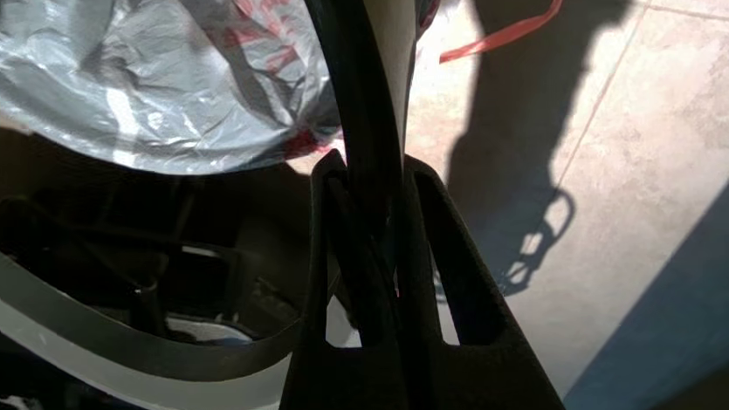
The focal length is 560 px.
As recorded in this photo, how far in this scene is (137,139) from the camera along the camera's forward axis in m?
0.290

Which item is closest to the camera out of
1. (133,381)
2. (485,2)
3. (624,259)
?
(133,381)

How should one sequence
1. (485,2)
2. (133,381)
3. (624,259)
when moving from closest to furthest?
(133,381) → (485,2) → (624,259)

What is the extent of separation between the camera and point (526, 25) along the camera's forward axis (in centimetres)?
51.9

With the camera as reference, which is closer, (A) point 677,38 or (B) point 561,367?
(A) point 677,38

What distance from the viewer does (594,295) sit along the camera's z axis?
754mm

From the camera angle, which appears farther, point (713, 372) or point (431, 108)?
point (713, 372)

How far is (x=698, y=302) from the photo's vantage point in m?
0.746

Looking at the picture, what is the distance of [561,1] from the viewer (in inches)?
19.75

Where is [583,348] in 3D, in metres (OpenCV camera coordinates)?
(0.315, 0.208, 0.828)

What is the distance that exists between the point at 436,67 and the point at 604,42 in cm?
15.6

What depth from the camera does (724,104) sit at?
0.557 metres

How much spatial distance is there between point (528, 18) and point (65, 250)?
0.466 metres

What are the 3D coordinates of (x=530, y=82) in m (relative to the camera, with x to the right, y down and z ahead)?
(0.162, -0.121, 0.558)

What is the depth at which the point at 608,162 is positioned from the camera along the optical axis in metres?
0.614

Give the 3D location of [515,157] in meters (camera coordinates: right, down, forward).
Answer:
(0.163, -0.052, 0.617)

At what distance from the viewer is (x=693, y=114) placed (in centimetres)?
56.6

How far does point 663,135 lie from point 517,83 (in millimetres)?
165

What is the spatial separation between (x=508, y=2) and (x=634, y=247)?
35.7 centimetres

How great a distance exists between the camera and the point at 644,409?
0.924 metres

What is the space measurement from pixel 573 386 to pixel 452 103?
1.813ft

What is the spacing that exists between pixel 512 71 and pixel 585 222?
222 millimetres

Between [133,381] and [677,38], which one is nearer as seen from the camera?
[133,381]
